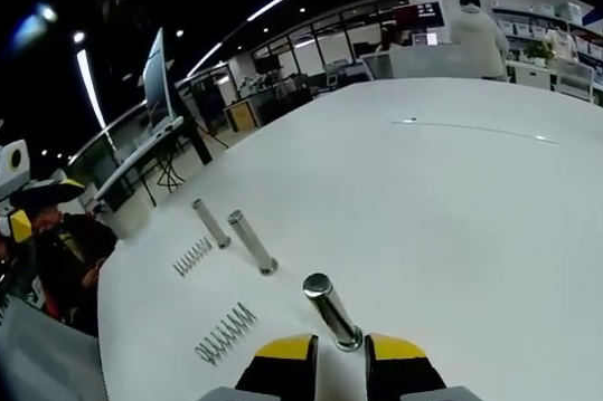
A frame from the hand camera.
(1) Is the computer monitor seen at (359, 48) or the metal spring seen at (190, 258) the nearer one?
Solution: the metal spring
